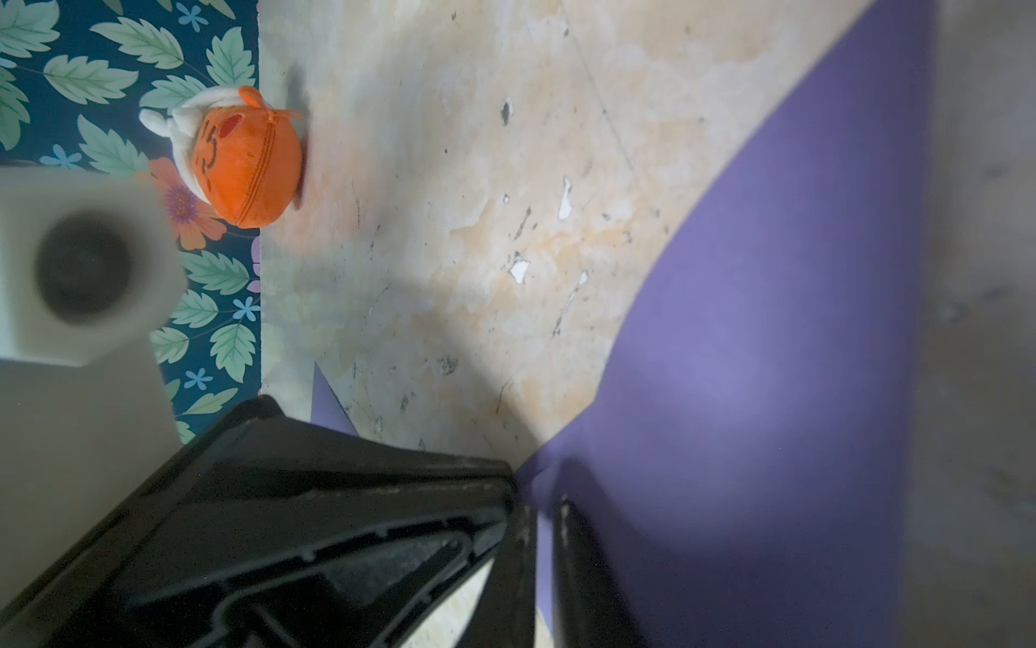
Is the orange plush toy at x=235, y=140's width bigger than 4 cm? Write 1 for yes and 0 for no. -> 1
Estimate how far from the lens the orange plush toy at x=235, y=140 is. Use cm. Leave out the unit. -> 23.7
